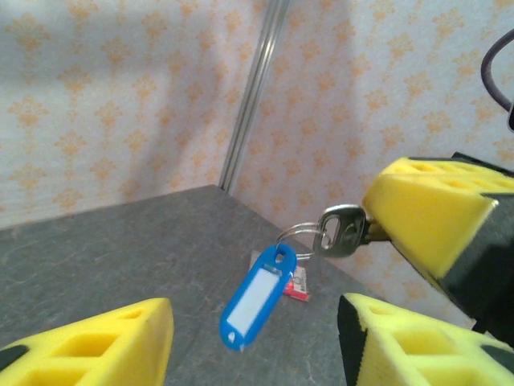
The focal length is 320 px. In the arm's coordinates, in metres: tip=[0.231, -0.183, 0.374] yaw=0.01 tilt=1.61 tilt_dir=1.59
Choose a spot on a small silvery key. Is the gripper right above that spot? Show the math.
Small silvery key: at (344, 230)
Where the gripper would land: below the picture
Gap right in the picture ≈ 0.035 m
Gap up in the picture ≈ 0.046 m
Picture right, in the arm's axes = (cos(yaw), sin(yaw)) = (cos(0.01), sin(0.01)) = (1.000, 0.010)
Picture up, in the arm's axes = (-sin(yaw), cos(yaw)) = (-0.010, 1.000)
Move = gap right × picture right + gap up × picture up = 0.035 × (1.000, 0.010) + 0.046 × (-0.010, 1.000) = (0.035, 0.046) m
New position = tip + move = (0.231, -0.183) + (0.035, 0.046) = (0.266, -0.137) m
Distance to move = √(0.035² + 0.046²) = 0.058 m
Lined up (within 0.02 m)? 0.058 ≥ 0.02, so no
